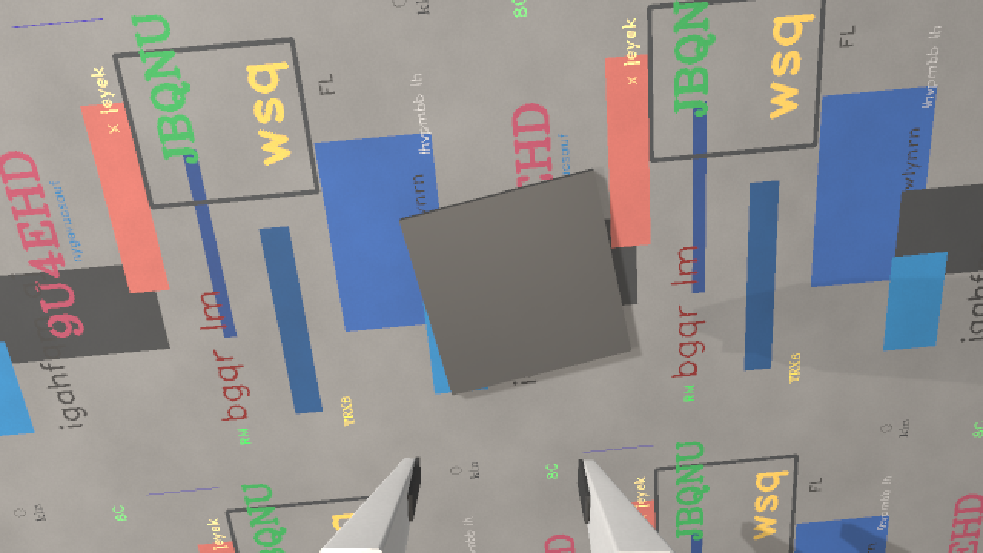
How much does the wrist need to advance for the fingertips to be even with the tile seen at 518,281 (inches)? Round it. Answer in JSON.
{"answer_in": 4}
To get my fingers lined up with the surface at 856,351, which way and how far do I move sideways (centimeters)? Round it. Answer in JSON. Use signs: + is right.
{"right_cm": 16}
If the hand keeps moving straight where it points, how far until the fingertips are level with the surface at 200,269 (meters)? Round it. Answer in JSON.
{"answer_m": 0.11}
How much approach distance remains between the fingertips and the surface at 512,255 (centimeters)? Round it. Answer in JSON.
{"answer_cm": 11}
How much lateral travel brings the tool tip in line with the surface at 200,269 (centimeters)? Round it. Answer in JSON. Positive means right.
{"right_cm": -12}
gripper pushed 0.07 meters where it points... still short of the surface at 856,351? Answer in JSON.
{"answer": true}
